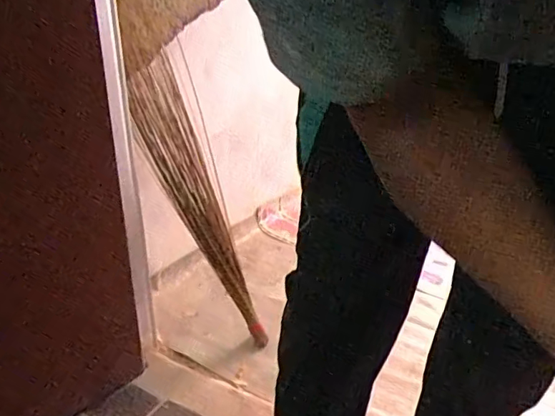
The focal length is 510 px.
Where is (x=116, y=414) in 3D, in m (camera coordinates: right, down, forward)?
(-0.343, 0.441, 1.093)

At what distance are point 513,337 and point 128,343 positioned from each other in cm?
78.3

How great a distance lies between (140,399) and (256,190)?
2.983ft

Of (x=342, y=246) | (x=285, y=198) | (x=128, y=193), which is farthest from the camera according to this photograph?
(x=285, y=198)

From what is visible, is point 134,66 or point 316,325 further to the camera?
point 134,66

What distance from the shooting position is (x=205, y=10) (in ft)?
4.448

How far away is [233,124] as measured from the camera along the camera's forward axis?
5.153 ft

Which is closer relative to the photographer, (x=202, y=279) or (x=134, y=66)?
(x=134, y=66)

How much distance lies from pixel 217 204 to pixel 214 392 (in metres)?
0.431

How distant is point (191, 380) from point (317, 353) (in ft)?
1.754

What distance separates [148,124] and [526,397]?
34.43 inches

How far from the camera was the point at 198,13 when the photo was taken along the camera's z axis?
1.337 metres

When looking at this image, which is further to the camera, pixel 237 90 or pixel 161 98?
pixel 237 90

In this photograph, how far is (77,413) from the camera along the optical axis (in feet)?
3.361

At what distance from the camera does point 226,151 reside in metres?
1.561

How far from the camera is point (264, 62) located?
5.475ft

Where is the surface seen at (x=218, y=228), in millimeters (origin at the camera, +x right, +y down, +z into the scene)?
(-142, 49, 1233)

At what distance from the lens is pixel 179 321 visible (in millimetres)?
1373

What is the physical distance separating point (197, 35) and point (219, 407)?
934mm

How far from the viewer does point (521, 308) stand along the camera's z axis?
364 millimetres

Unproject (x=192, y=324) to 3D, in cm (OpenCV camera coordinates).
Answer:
(-23.0, 31.5, 138.2)

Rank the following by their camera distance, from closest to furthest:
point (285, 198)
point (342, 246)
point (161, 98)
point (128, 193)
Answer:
point (342, 246), point (128, 193), point (161, 98), point (285, 198)

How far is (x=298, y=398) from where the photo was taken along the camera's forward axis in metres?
0.760
